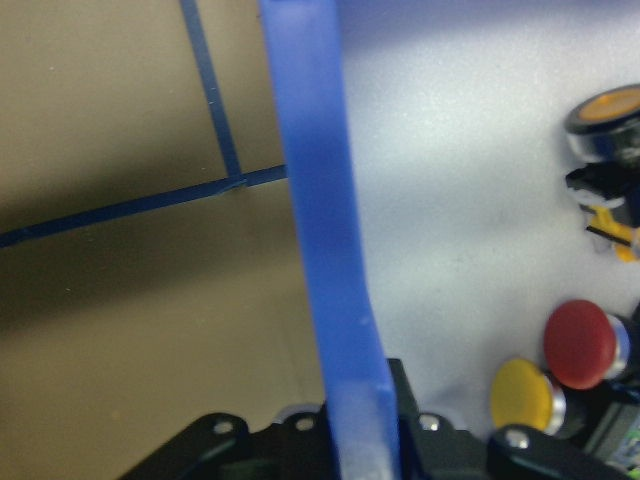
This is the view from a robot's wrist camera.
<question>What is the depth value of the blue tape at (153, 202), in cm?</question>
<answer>33.3</answer>
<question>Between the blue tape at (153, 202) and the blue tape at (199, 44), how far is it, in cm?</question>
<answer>11.3</answer>
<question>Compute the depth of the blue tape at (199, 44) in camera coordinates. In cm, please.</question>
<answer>30.6</answer>
